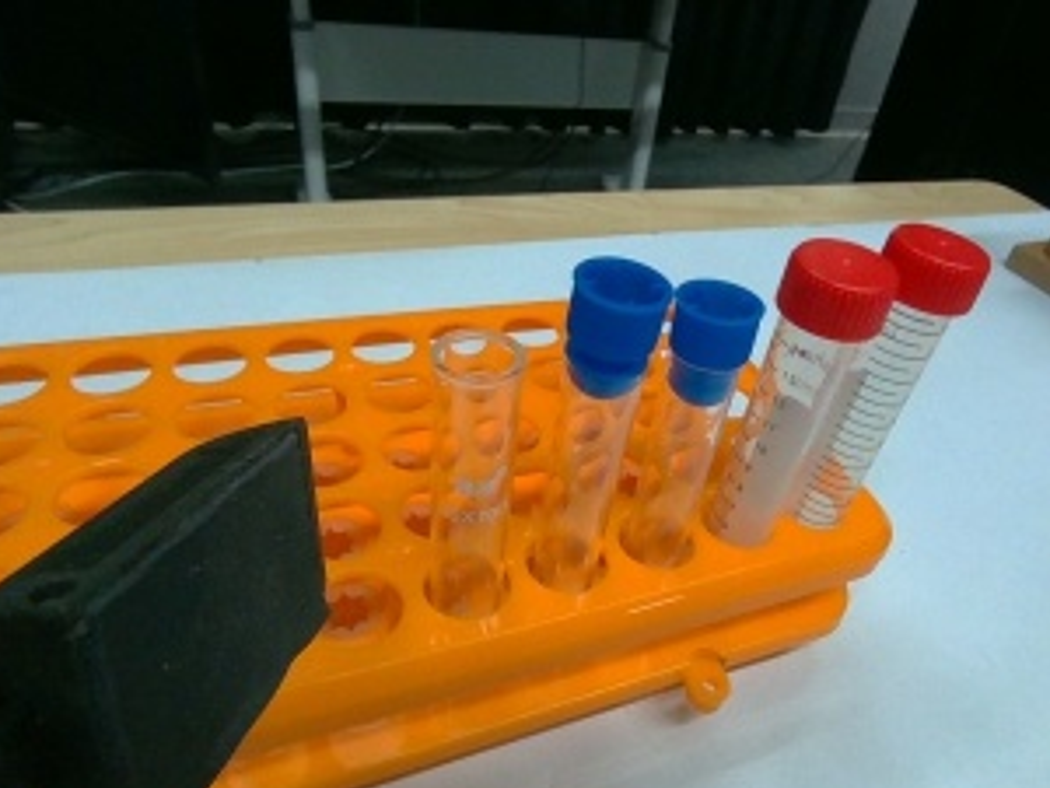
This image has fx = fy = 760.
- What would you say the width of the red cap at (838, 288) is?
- 0.020 m
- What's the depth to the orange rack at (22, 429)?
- 0.175 m
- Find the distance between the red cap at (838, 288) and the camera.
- 0.136 m
